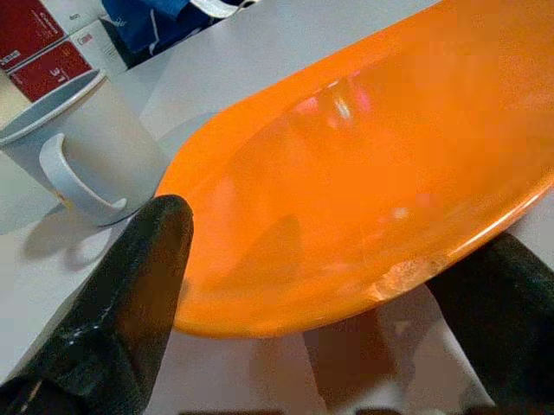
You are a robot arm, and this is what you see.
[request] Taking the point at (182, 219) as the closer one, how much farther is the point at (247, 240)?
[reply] By about 4.9 centimeters.
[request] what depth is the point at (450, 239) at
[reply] It's 6.9 centimeters away.
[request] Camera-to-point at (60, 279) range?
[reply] Its depth is about 18.8 centimeters.
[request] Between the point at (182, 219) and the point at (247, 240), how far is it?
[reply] I get 5.2 centimeters.
